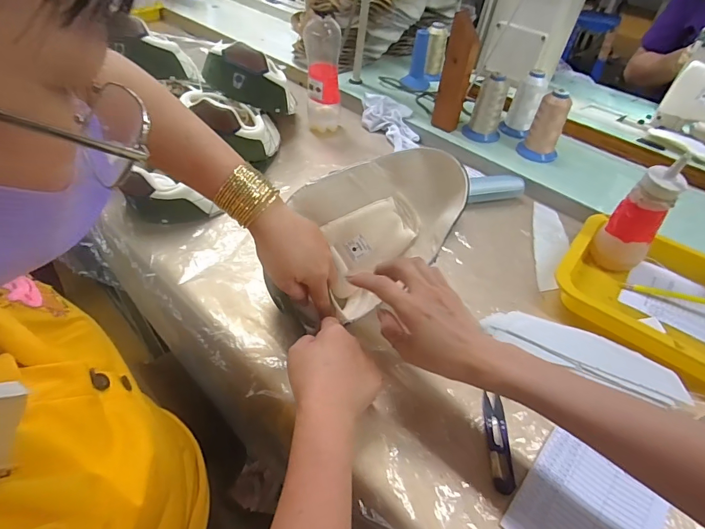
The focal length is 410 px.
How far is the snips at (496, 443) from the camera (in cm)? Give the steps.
Edge pixels: (487, 392), (503, 495)
Physical size across the line of sight ≈ 10.1 cm
Size in pixels = √((503 − 487)² + (495 − 392)²) = 104 px
Distance from the camera = focal length × physical size / size in pixels = 410 × 10.1 / 104 = 39.8 cm
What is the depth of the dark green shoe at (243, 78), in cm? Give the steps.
Edge pixels: (206, 57), (296, 103)
Physical size across the line of sight ≈ 16.9 cm
Size in pixels = √((296 − 206)² + (103 − 57)²) = 101 px
Distance from the camera = focal length × physical size / size in pixels = 410 × 16.9 / 101 = 68.6 cm
